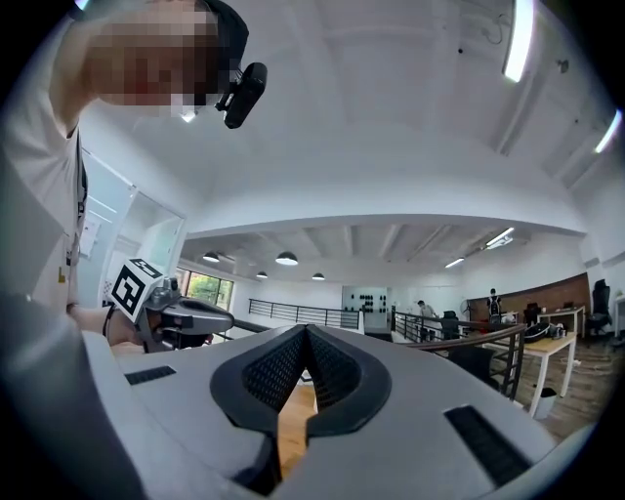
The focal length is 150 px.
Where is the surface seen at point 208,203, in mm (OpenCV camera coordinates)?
(-1840, -840, 2277)

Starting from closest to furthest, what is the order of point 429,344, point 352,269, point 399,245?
point 429,344 → point 399,245 → point 352,269

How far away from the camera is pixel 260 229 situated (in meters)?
1.880

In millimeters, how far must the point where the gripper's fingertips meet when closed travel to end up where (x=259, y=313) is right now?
8230

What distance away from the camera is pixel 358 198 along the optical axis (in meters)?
1.469

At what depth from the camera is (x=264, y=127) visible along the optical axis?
6.083 ft

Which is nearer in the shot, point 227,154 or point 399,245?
point 227,154

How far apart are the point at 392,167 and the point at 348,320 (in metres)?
6.384

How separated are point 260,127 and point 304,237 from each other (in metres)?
3.584

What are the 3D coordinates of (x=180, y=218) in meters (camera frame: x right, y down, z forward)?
(-2.244, -0.553, 2.018)

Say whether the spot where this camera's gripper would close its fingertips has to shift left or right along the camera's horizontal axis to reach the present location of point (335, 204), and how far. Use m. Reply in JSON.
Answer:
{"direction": "right", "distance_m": 0.259}

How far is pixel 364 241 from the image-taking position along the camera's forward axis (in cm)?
524.3

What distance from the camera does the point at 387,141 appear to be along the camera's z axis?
1.648 metres

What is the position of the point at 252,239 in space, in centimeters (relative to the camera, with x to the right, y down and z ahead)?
(-222.7, -40.8, 536.3)

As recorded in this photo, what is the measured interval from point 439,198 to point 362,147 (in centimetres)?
117.1

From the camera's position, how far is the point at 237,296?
691.4 centimetres

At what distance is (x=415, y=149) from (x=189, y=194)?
368.0 centimetres

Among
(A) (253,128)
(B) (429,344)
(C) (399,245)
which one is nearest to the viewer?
(B) (429,344)

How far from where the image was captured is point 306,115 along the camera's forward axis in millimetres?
1689

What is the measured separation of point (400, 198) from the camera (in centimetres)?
134.3

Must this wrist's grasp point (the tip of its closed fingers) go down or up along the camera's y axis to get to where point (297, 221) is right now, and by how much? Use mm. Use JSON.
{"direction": "up", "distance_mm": 378}

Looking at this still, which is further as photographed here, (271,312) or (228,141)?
(271,312)

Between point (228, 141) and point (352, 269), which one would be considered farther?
point (352, 269)

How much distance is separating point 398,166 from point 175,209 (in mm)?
3372

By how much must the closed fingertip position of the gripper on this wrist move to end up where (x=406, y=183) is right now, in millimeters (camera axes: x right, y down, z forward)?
(1051, -794, 1277)

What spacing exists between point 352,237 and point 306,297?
3.676m

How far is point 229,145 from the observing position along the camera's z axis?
2.107m
